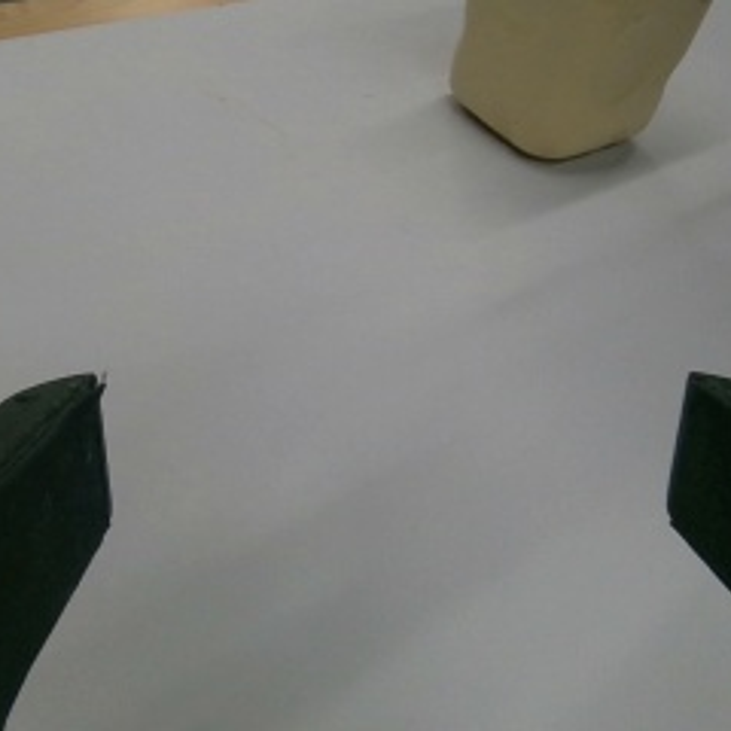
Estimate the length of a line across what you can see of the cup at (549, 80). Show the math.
Physical size ≈ 9.6 cm
Edges: (452, 80), (668, 80)
Size in the image = 668 - 452 = 216 px
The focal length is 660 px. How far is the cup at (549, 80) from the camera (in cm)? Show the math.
Distance from the camera = focal length * physical size / size in the image = 660 * 9.6 / 216 = 29.3 cm
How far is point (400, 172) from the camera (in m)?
0.292
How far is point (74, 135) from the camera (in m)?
0.288
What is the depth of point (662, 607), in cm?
17.1
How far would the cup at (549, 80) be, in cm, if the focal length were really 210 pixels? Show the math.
Distance from the camera = focal length * physical size / size in the image = 210 * 9.6 / 216 = 9.3 cm
